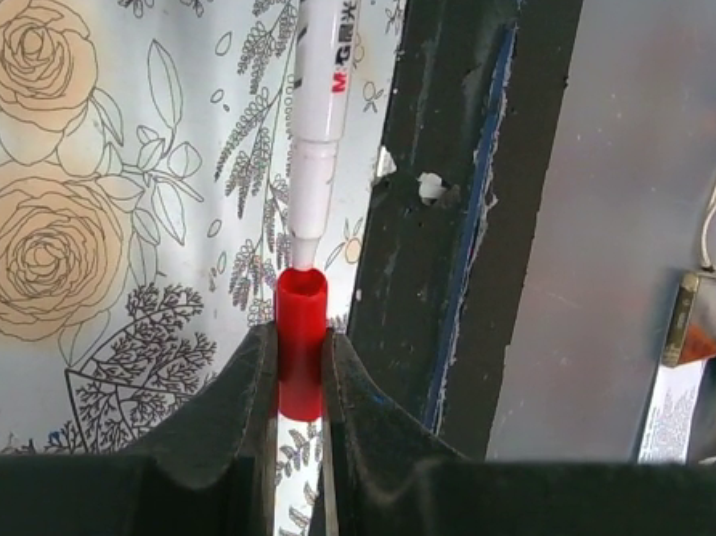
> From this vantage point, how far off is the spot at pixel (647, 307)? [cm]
about 47.2 cm
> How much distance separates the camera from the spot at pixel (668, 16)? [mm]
about 385 mm
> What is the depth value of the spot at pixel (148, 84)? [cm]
about 14.5 cm
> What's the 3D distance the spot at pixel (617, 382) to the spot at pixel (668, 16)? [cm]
about 24.1 cm
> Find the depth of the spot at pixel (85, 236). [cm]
about 14.1 cm
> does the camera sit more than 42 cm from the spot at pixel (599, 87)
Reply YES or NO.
NO
